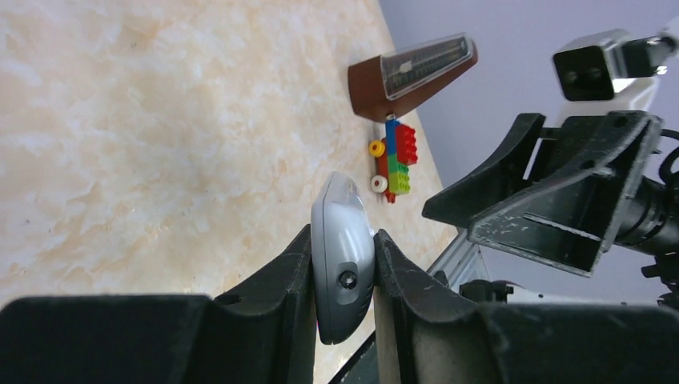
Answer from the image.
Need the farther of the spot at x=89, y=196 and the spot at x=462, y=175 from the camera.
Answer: Looks like the spot at x=462, y=175.
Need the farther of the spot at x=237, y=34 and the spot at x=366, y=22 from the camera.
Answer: Looks like the spot at x=366, y=22.
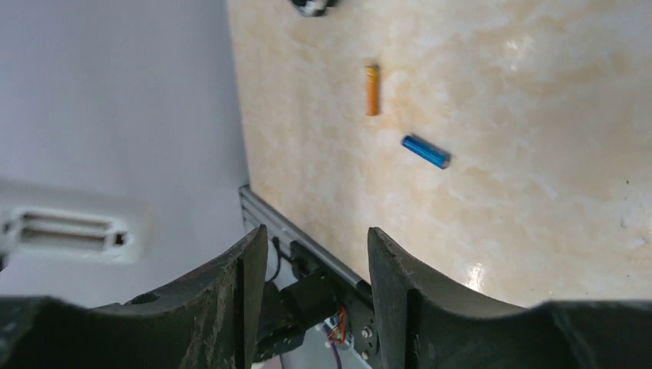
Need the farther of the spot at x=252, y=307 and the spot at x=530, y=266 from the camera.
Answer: Looks like the spot at x=530, y=266.
